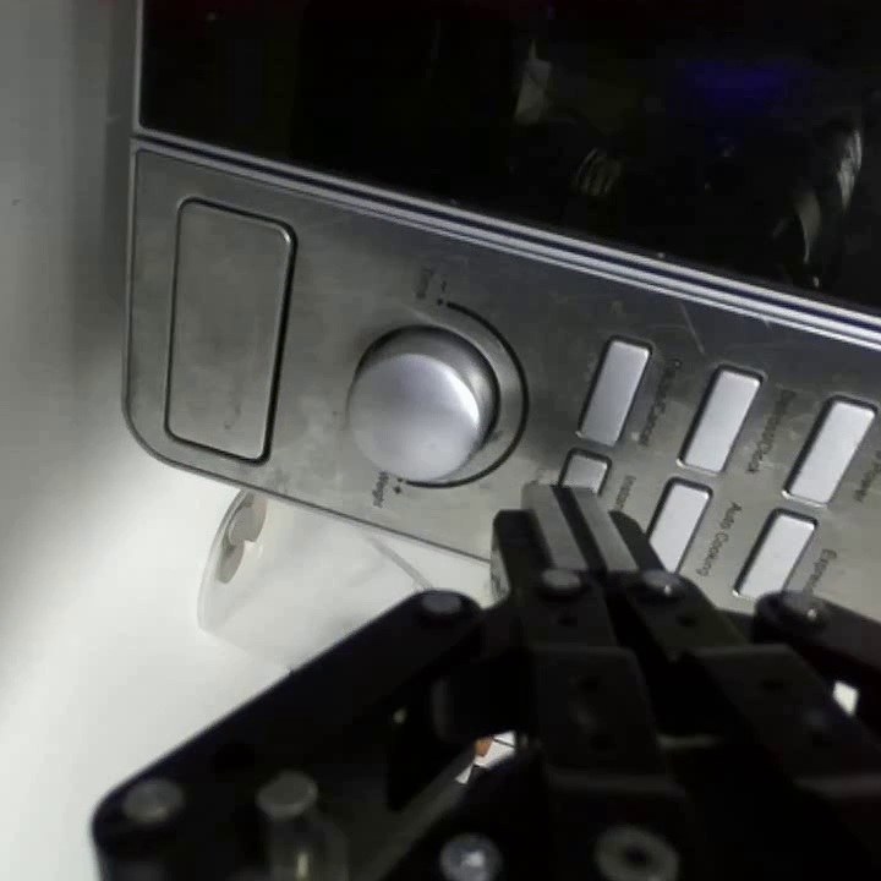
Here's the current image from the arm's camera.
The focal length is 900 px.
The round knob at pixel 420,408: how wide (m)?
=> About 0.029 metres
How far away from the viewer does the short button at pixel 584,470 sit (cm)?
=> About 18.5 centimetres
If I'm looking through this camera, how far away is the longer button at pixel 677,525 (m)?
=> About 0.185 metres
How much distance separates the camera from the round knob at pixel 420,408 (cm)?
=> About 18.0 centimetres
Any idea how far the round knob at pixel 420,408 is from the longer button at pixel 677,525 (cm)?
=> About 5.9 centimetres
